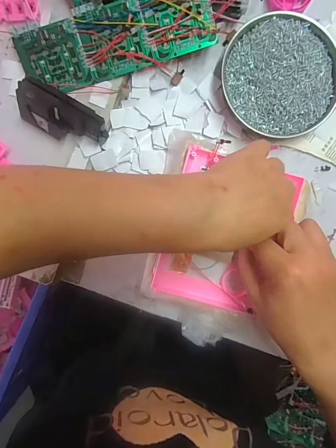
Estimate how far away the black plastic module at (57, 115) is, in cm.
30.5
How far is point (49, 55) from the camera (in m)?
0.308
